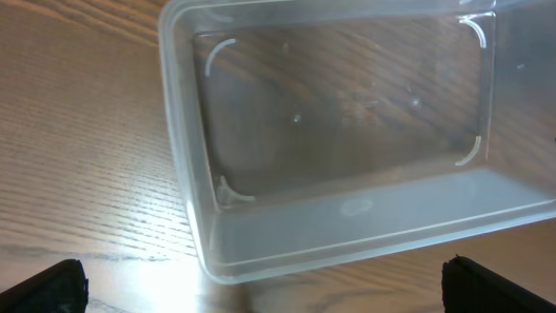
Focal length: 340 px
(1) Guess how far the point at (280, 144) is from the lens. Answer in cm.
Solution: Roughly 32.9 cm.
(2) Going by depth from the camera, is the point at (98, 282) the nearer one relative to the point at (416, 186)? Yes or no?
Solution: Yes.
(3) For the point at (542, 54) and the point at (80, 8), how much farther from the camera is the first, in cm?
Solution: 5.7 cm farther.
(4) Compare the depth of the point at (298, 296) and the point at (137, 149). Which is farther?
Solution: My answer is the point at (298, 296).
